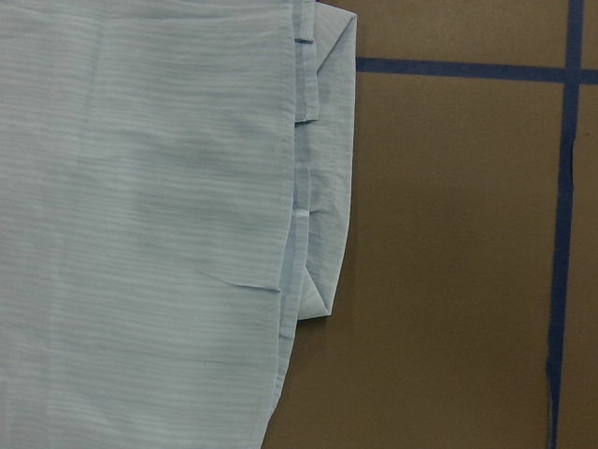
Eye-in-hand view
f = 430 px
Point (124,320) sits 284 millimetres from the camera.
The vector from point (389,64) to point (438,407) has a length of 225 millimetres.
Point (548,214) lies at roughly 275 millimetres from the camera.
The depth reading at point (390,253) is 281 millimetres.
